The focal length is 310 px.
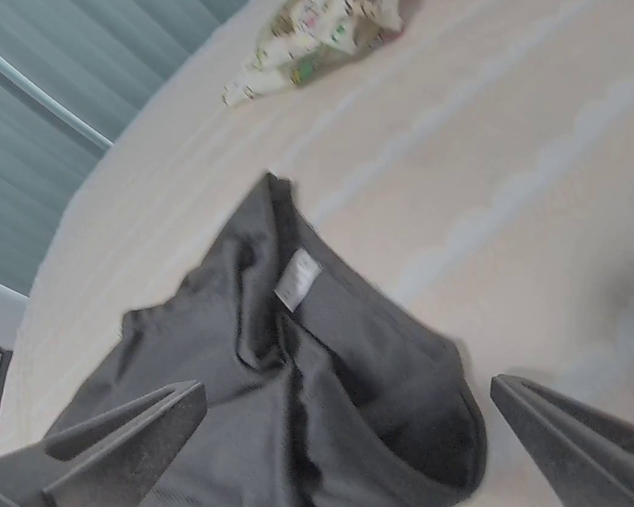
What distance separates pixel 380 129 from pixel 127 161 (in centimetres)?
74.6

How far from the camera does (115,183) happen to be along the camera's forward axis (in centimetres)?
68.2

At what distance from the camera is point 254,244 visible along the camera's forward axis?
19.2 cm

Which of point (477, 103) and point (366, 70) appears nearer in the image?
point (477, 103)

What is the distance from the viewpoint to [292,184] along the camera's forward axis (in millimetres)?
229

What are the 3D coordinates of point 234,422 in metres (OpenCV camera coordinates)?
(-0.044, 0.088, 0.152)

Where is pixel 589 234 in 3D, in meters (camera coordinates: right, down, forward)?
(0.109, -0.006, 0.099)

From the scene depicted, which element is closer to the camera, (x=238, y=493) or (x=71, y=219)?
(x=238, y=493)

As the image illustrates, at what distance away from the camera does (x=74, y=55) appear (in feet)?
3.57

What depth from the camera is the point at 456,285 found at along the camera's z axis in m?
0.13

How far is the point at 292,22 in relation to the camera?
0.969ft

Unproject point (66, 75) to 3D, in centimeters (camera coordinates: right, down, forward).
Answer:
(-122.7, -82.0, 113.2)

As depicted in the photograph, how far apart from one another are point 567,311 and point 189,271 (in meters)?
0.24

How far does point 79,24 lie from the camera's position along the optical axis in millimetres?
999

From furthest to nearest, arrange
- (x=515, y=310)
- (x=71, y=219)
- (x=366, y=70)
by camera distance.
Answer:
(x=71, y=219) → (x=366, y=70) → (x=515, y=310)

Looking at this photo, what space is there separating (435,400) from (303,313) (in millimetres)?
83

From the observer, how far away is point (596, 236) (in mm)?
97

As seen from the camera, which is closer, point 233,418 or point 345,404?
point 345,404

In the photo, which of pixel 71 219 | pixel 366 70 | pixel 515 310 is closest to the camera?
pixel 515 310

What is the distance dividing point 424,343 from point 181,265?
229mm

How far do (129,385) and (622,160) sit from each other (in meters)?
0.33

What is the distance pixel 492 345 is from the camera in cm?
10.8

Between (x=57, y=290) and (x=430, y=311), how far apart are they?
84.2 centimetres
